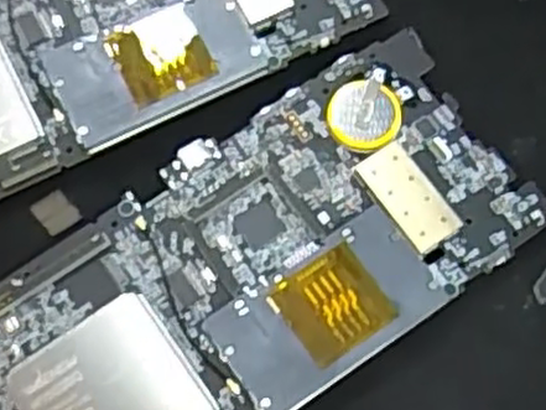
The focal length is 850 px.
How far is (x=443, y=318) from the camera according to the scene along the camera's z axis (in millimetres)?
223

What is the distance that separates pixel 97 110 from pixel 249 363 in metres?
0.082

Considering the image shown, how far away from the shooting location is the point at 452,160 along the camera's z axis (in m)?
0.234

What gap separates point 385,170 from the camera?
0.755 ft

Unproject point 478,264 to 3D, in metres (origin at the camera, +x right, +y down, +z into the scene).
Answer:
(0.055, 0.016, 0.227)

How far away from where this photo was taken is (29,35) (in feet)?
0.814

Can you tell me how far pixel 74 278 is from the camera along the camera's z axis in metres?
0.225

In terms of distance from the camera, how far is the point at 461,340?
22.2 centimetres

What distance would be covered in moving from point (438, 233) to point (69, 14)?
0.403ft

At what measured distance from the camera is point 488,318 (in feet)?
0.738

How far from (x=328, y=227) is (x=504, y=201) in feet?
0.157

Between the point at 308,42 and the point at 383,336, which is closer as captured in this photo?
the point at 383,336

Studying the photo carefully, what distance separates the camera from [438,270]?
8.88 inches

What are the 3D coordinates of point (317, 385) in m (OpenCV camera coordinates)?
(0.011, 0.046, 0.214)

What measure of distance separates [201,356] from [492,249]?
8.2cm

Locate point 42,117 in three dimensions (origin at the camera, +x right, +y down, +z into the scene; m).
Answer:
(-0.065, -0.025, 0.239)

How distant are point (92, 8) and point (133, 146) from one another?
0.149 ft

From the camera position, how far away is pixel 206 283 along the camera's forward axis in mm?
224

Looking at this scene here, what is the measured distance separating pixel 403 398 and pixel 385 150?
0.066 meters
